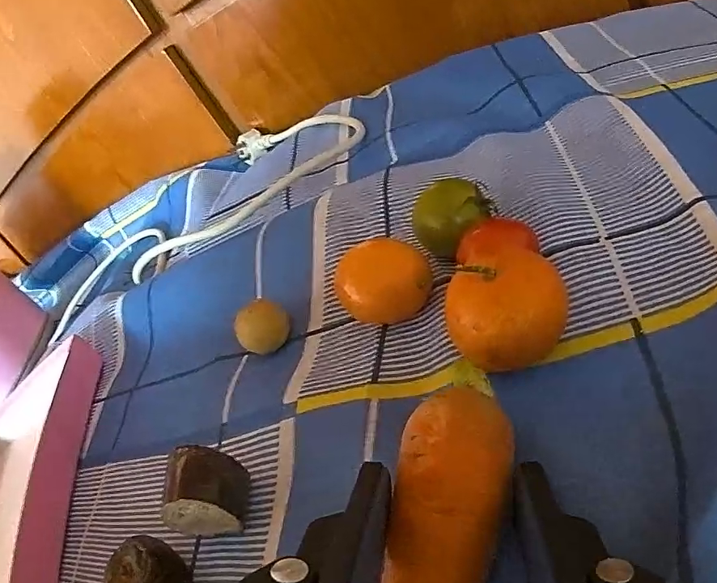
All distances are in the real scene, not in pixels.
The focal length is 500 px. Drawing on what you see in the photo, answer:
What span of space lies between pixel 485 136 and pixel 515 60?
99mm

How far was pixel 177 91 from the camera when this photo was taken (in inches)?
17.21

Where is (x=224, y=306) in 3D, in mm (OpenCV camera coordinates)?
(-76, 7, 274)

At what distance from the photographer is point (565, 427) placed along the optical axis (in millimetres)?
128

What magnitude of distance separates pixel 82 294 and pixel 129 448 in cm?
28.2

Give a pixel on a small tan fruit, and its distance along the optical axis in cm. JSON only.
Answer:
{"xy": [263, 326], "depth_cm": 22.5}

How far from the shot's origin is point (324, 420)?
18.1cm

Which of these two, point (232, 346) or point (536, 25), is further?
point (536, 25)

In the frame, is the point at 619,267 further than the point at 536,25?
No

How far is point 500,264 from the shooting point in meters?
0.145

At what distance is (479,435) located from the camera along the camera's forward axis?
0.112 m

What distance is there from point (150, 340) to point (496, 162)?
234 mm

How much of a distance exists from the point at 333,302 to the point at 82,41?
0.407m

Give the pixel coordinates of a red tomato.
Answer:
(498, 240)

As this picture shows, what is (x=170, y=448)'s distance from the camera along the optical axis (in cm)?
22.2

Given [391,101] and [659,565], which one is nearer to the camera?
[659,565]

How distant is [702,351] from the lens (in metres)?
0.117

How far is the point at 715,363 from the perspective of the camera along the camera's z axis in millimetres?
110

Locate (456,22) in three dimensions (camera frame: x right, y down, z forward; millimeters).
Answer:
(73, -231, 375)

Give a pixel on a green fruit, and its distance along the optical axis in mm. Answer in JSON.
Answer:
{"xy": [449, 215], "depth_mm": 194}
